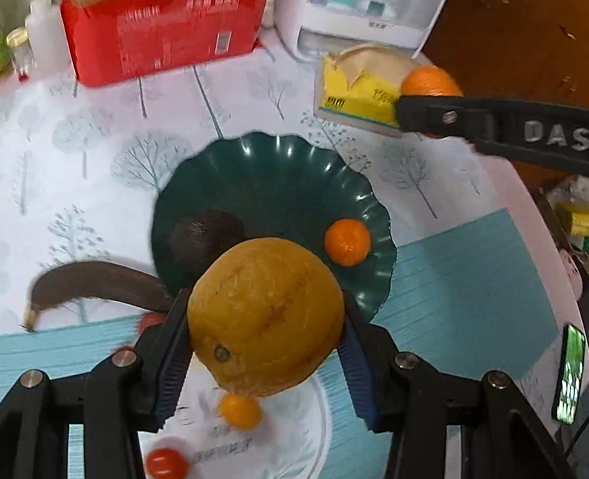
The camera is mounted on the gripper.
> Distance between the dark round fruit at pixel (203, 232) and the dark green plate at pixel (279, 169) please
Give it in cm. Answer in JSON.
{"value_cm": 14.0}
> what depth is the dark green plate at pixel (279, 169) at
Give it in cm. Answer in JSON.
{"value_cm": 35.6}
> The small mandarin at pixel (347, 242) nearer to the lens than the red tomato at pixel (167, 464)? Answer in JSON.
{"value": false}
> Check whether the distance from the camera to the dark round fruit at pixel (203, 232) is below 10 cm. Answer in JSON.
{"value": false}
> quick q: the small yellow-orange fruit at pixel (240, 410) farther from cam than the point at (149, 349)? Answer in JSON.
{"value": true}
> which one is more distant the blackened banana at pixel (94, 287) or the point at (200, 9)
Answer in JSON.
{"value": "point at (200, 9)"}
